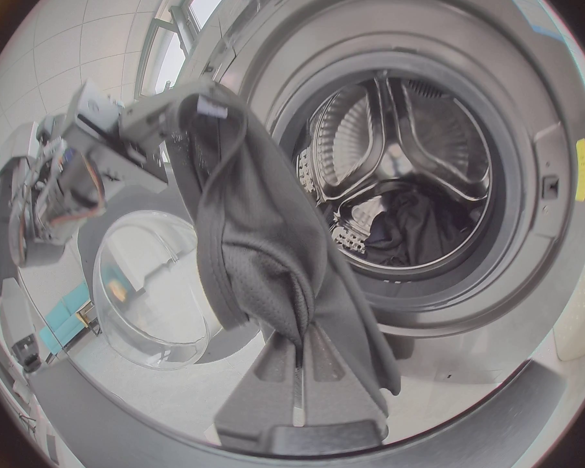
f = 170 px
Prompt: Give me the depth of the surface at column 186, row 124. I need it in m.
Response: 0.088m.

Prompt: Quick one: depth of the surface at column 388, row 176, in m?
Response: 0.379m.

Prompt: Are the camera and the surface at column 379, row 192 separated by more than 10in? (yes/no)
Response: Yes.

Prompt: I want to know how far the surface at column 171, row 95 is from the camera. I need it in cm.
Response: 7.7cm.

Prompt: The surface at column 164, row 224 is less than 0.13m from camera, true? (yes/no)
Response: No.

